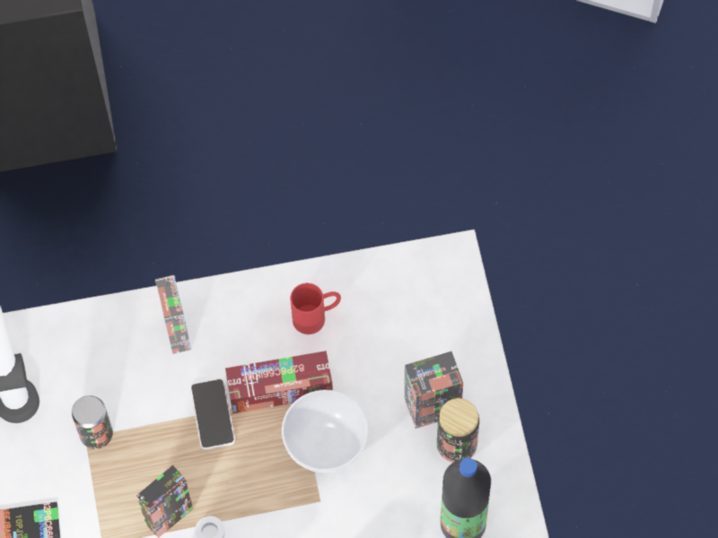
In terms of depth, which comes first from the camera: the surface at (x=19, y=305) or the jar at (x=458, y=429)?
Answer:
the jar at (x=458, y=429)
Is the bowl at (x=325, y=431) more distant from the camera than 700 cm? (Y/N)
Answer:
N
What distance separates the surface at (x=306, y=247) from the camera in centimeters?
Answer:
527 cm
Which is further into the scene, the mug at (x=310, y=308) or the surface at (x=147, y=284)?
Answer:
the surface at (x=147, y=284)
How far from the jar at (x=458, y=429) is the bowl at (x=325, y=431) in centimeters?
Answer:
30 cm
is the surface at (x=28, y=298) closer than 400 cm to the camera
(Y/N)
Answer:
N
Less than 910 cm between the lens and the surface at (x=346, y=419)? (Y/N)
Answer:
Y
